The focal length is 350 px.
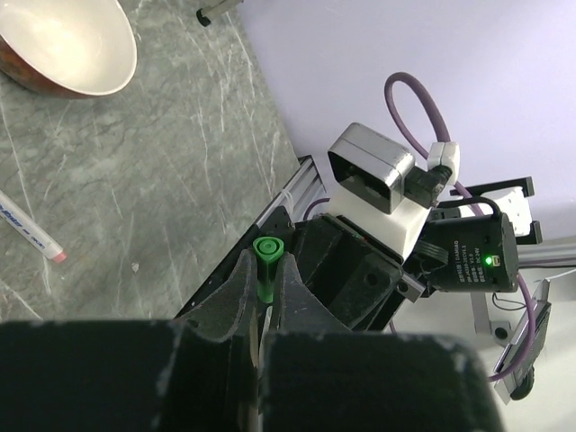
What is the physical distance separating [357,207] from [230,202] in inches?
12.00

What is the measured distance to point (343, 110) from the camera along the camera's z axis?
2.218 ft

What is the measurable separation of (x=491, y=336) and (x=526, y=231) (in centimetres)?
38.7

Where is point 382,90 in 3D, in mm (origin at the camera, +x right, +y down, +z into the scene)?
(172, -231, 634)

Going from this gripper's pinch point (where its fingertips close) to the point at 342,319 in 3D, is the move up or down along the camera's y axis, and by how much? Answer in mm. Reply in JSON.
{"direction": "down", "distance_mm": 39}

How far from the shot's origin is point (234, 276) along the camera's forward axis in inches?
4.32

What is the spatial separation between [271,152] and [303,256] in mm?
432

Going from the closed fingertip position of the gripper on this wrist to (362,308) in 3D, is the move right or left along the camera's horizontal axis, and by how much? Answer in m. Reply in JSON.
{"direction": "right", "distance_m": 0.047}

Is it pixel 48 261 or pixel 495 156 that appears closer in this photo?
pixel 48 261

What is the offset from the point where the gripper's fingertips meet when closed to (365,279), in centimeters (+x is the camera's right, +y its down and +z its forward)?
(4.9, 1.6, 4.3)

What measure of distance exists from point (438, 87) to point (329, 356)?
669 mm

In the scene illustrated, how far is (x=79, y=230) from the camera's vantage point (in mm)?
307

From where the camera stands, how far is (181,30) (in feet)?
1.53

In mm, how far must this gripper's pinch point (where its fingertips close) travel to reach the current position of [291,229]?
458

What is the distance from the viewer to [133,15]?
398 millimetres

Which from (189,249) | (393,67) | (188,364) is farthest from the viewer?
(393,67)

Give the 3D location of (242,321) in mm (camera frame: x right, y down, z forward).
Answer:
(-10, 23, 77)

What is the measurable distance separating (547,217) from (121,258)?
0.73 m

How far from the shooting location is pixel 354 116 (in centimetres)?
67.6

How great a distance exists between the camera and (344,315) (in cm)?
19.5

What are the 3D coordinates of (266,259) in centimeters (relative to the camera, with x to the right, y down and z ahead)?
(-0.7, 1.5, 13.1)

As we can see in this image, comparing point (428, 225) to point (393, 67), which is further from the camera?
point (393, 67)

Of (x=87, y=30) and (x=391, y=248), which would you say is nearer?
(x=391, y=248)

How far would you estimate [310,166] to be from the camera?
0.74 m

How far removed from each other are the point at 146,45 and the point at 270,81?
0.32 metres

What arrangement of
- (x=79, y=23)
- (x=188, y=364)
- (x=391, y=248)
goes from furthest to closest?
(x=79, y=23) → (x=391, y=248) → (x=188, y=364)

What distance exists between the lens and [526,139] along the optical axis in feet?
1.98
